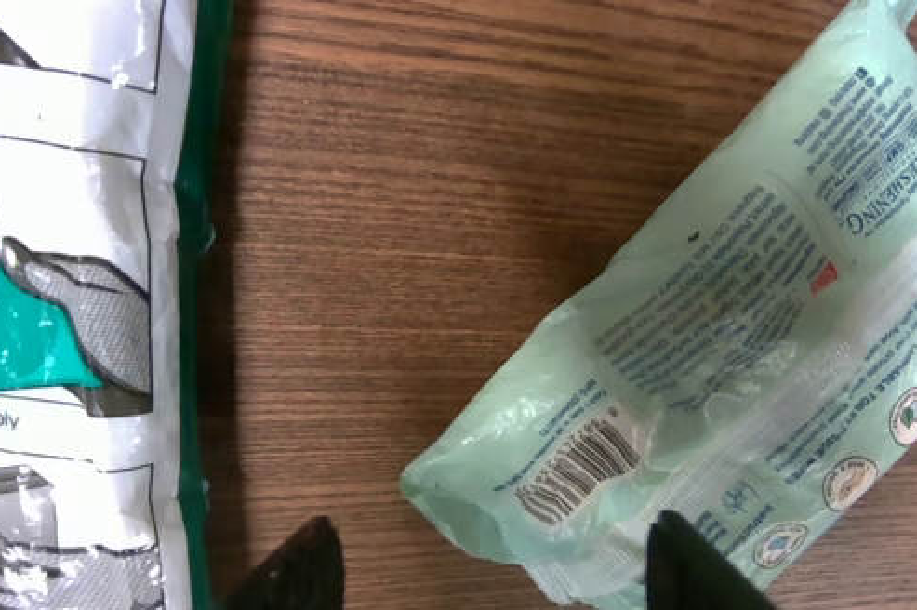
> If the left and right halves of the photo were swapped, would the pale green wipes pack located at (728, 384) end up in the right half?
no
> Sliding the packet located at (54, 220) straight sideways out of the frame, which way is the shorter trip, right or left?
left
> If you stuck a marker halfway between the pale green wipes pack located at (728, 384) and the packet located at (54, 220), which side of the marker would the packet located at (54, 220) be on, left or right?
left
